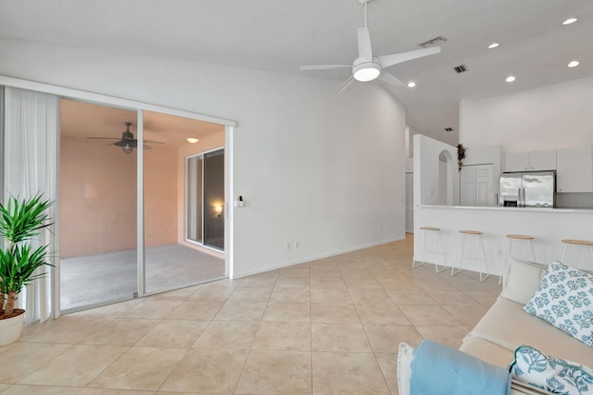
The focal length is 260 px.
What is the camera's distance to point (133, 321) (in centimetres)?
272

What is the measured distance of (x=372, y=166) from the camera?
256 inches

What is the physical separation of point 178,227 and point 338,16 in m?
5.85

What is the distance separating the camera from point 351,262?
5.04 m

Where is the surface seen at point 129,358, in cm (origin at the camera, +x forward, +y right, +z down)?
(210, -134, 130)

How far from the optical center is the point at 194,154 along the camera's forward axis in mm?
6166

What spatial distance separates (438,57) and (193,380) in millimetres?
5665

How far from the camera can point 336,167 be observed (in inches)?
219

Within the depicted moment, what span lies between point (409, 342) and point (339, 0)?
3.42m

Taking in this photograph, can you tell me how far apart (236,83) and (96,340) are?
12.1ft

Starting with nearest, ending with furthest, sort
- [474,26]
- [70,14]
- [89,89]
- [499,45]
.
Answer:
[70,14] → [89,89] → [474,26] → [499,45]

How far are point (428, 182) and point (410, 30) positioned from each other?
2.78 metres

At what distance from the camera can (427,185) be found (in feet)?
16.9

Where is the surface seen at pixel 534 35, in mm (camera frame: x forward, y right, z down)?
(4013, 3634, -2469)

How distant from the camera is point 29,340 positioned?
7.70ft

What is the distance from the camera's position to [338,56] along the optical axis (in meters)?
3.99

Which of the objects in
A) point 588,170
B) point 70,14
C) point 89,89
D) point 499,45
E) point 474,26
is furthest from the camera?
point 588,170

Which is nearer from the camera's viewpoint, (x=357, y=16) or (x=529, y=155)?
(x=357, y=16)

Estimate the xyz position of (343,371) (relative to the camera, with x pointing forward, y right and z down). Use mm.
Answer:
(1953, 348, 1301)

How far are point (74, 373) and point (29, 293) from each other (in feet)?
4.22

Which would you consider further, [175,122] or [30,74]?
[175,122]

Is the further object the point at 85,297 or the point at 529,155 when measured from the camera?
the point at 529,155

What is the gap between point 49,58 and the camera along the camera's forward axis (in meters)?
2.72
